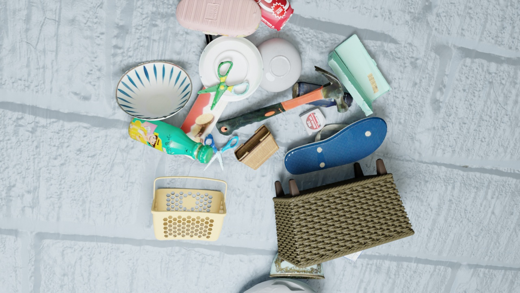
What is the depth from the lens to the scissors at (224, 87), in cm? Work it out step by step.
Edges: (210, 109), (246, 82)
True size parallel to the image plane ≈ 10.9 cm
Size in pixels = √((246 - 210)² + (109 - 82)²) = 45 px
Focal length ≈ 370 px
Distance from the camera = focal length · true size / size in pixels = 370 · 10.9 / 45 = 89.6 cm
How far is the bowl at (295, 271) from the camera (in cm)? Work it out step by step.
Edges: (271, 265), (322, 269)
True size parallel to the image plane ≈ 15.0 cm
Size in pixels = √((322 - 271)² + (269 - 265)²) = 51 px
Distance from the camera = focal length · true size / size in pixels = 370 · 15.0 / 51 = 108.8 cm
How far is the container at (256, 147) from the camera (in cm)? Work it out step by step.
Edges: (238, 161), (270, 132)
True size parallel to the image plane ≈ 11.5 cm
Size in pixels = √((270 - 238)² + (161 - 132)²) = 43 px
Distance from the camera = focal length · true size / size in pixels = 370 · 11.5 / 43 = 99.0 cm
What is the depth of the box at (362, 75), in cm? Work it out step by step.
Edges: (329, 52), (372, 112)
True size parallel to the image plane ≈ 19.2 cm
Size in pixels = √((372 - 329)² + (112 - 52)²) = 74 px
Distance from the camera = focal length · true size / size in pixels = 370 · 19.2 / 74 = 96.0 cm
